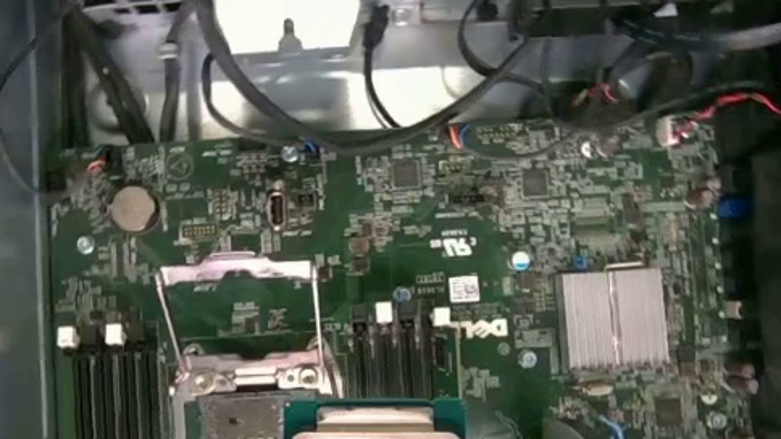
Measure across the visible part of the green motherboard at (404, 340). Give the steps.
True size ≈ 29.5 cm
Opposite edges: (58, 333), (734, 347)
Size in pixels = √((734 − 58)² + (347 − 333)²) = 676 px
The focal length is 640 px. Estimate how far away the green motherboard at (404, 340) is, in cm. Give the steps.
Depth = focal length × true size / size in pixels = 640 × 29.5 / 676 = 27.9 cm
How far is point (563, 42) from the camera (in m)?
0.287
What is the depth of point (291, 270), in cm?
28.1
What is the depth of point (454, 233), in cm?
28.7
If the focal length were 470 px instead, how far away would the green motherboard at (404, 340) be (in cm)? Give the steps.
Depth = focal length × true size / size in pixels = 470 × 29.5 / 676 = 20.5 cm
